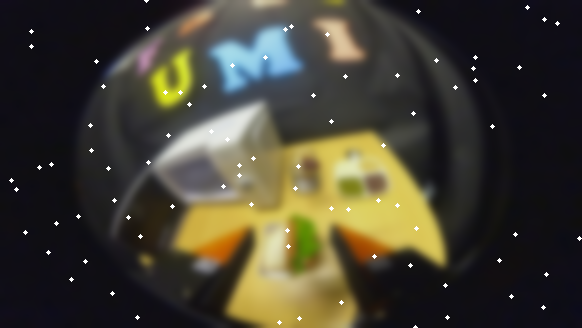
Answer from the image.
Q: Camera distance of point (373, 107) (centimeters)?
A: 51.1 cm
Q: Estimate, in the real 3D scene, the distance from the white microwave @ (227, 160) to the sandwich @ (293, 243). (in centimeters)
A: 21.4 cm
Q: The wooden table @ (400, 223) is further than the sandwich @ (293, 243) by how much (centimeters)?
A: 4.1 cm
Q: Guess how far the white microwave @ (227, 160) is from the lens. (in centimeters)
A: 27.2 cm
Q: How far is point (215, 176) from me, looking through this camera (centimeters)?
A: 51.0 cm
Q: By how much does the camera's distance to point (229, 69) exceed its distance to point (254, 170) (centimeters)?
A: 11.8 cm
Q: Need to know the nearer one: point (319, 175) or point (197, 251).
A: Point (197, 251)
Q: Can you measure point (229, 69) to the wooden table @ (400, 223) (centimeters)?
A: 79.2 cm
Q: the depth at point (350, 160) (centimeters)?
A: 44.4 cm
